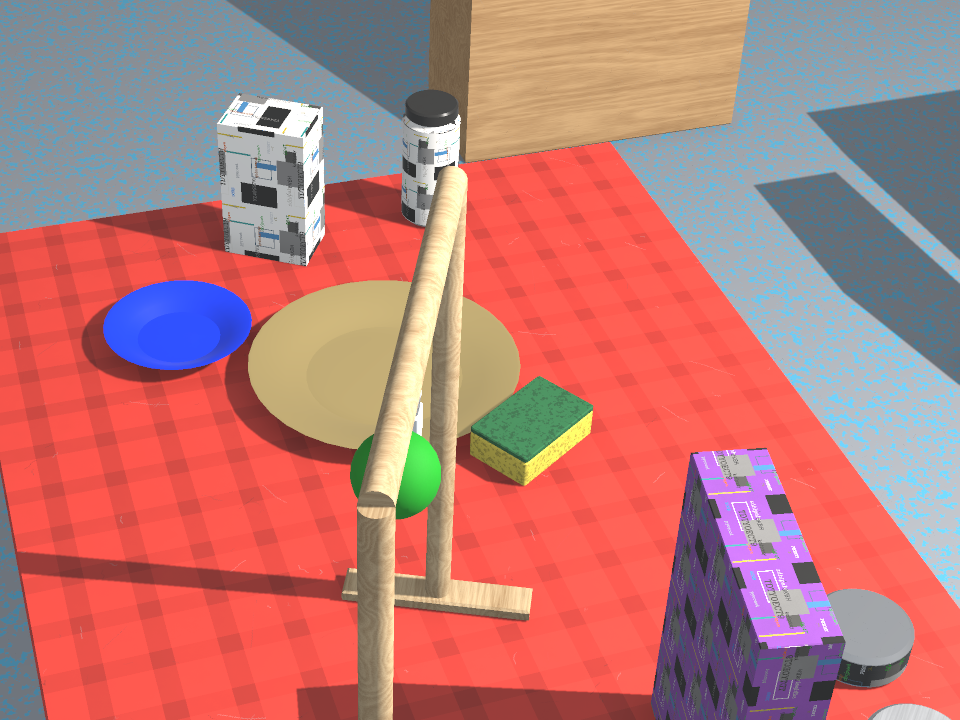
[request] Which is nearest the camera out of the spot at pixel [204, 163] and the box located at [743, 602]?
[reply] box located at [743, 602]
[request] From where this photo was taken, how far away is the plate located at [350, 356]? Measure in feet. Leave out the unit.
[reply] 5.6
[request] Give me the depth of the sponge located at [531, 430]. Measure in feet. Leave out the unit.
[reply] 5.2
[request] Between the spot at pixel [529, 31] and the jar located at [427, 148], which is nearer the lens?
[reply] jar located at [427, 148]
[request] If you stretched a string from the box located at [743, 602] straight to the plate located at [350, 356], how long would it be? Measure in feet. Leave out the unit.
[reply] 2.3
